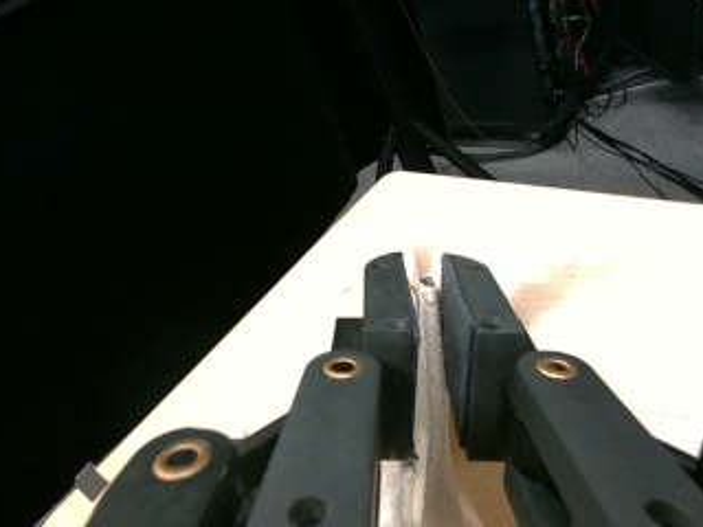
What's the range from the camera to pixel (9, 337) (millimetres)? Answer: 994mm
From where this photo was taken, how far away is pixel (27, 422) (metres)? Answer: 1.043m
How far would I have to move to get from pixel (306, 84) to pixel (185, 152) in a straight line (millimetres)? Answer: 428mm
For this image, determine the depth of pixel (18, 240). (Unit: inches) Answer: 38.3in
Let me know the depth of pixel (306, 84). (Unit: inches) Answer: 54.6in
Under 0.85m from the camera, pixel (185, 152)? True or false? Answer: False
